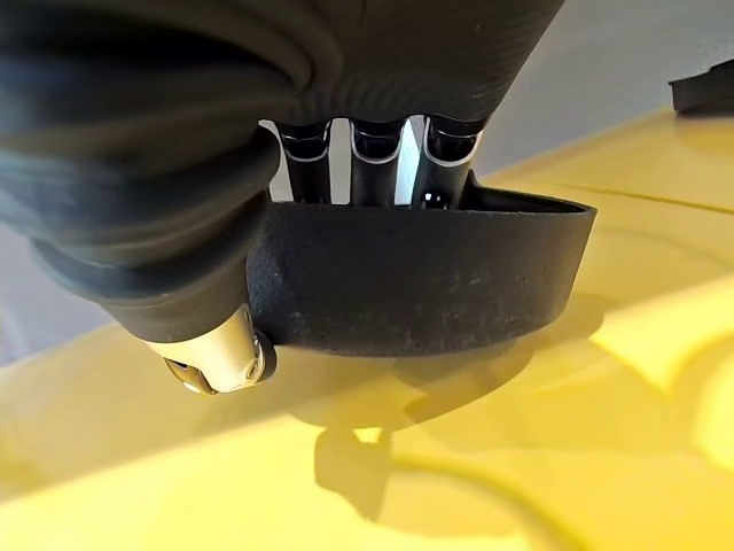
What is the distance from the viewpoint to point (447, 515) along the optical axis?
123 mm

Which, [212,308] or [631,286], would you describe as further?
[631,286]

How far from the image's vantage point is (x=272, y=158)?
0.204 feet

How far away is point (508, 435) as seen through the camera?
0.13 meters

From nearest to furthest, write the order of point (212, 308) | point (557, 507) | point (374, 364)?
point (212, 308) < point (557, 507) < point (374, 364)

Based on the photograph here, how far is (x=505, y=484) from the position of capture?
0.12 m

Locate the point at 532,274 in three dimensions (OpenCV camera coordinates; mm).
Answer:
(58, -6, 115)

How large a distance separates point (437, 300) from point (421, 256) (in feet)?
0.05

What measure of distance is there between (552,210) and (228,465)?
179 mm

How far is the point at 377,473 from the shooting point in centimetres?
13.8

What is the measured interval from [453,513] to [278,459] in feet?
0.24

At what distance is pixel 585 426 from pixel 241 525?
0.14 meters

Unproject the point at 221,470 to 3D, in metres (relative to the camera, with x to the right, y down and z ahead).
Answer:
(-0.057, 0.079, 0.163)

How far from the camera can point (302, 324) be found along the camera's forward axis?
0.11 metres

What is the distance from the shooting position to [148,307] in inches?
2.51

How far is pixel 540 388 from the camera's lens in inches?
5.22

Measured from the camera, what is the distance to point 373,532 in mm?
129

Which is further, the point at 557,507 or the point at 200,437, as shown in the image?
the point at 200,437

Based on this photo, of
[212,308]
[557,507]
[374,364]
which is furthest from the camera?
[374,364]

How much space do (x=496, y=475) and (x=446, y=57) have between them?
12.5cm

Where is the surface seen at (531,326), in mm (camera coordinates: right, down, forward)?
(61, 11, 121)

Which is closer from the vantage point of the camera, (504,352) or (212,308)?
(212,308)

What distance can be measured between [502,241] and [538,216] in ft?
0.05
